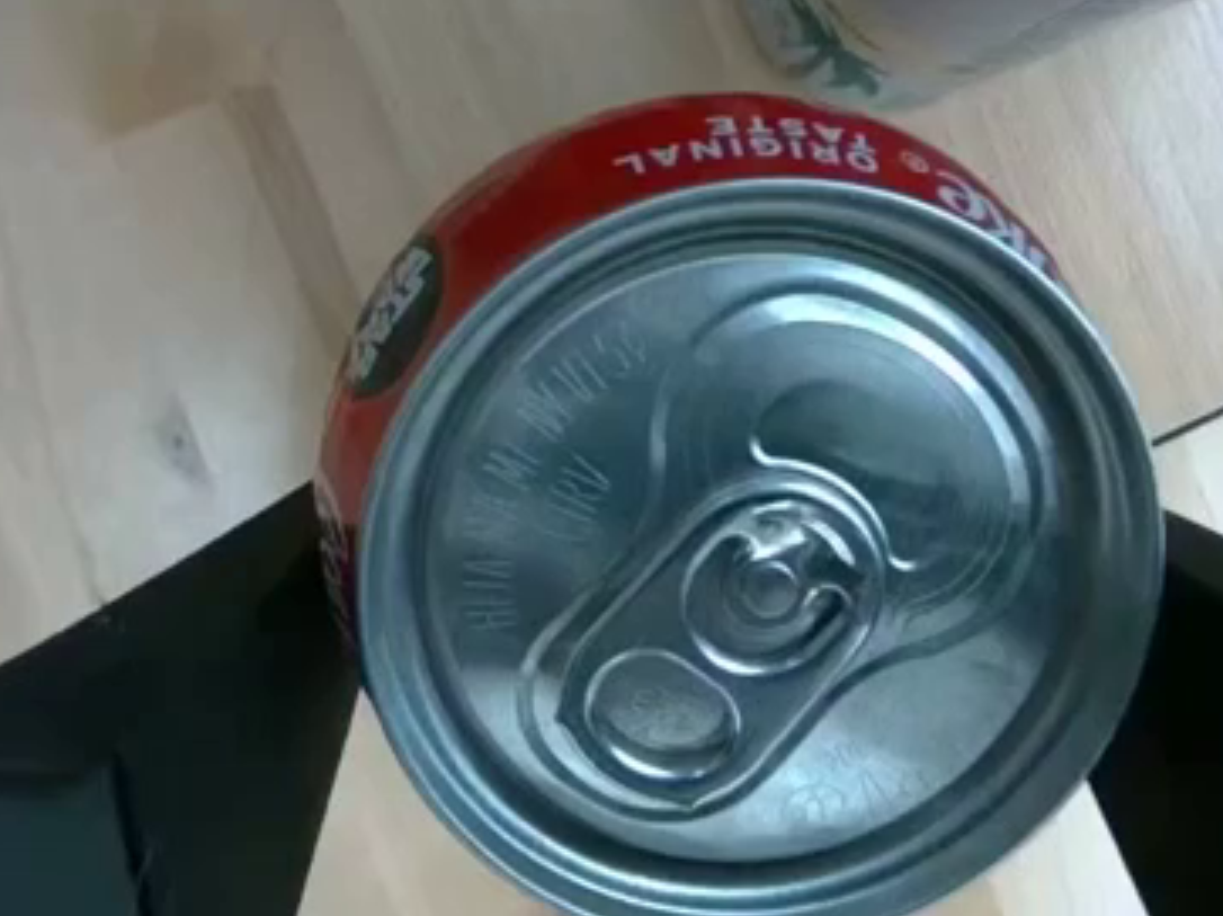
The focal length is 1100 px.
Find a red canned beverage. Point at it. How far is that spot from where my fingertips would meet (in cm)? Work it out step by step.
Where the fingertips would meet: at (723, 527), depth ≈ 10.9 cm
Red canned beverage: at (741, 495), depth ≈ 7.6 cm
Forward = object depth - fingertip depth = 7.6 - 10.9 = -3.3 cm
Right of the fingertips ≈ -0.2 cm
Down from the fingertips ≈ -0.8 cm
Total distance = √(forward² + right² + down²) = √((-3.3)² + (-0.2)² + (-0.8)²) = 3.4 cm
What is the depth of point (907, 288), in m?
0.076
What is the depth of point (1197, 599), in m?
0.078
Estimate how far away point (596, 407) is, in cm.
7.4
